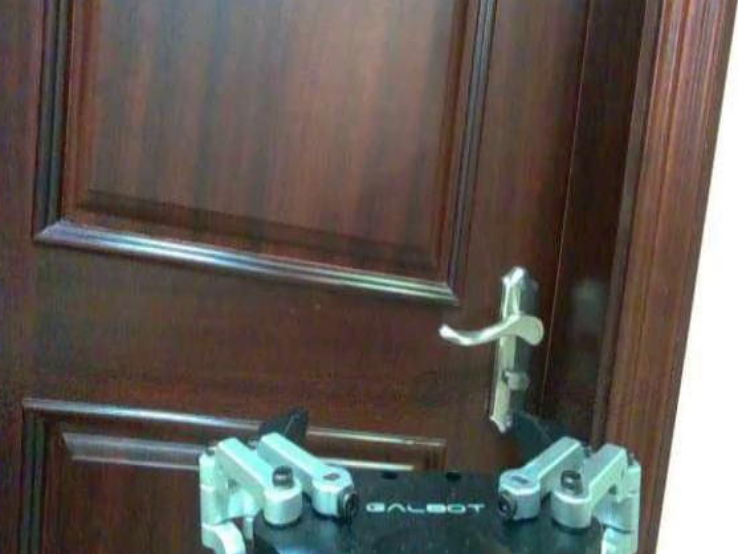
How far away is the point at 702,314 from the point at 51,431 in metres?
0.66

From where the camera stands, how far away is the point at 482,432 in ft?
1.62

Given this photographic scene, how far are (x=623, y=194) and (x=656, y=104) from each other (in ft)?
0.22

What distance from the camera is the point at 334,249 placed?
0.47m

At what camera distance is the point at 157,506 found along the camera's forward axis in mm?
464

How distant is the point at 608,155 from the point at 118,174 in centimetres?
49.1

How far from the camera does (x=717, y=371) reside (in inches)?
16.69

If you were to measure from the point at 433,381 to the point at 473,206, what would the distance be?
0.15m

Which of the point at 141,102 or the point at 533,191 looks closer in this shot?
the point at 141,102

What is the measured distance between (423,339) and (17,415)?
412 mm

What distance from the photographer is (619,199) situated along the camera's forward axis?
40.7 centimetres

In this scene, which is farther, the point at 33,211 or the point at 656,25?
the point at 33,211

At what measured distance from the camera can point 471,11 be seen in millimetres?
468

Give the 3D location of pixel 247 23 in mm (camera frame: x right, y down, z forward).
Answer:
(-123, -193, 446)

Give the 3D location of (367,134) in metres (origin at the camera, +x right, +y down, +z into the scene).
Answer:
(-0.001, -0.114, 0.465)

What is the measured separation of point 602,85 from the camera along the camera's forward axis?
445 millimetres

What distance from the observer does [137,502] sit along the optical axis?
1.514 feet

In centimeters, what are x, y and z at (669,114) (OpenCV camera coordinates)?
(27.7, -11.2, 38.5)

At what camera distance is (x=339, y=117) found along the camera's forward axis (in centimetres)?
46.1

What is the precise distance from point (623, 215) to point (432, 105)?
0.21 meters

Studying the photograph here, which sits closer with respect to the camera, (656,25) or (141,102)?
(656,25)
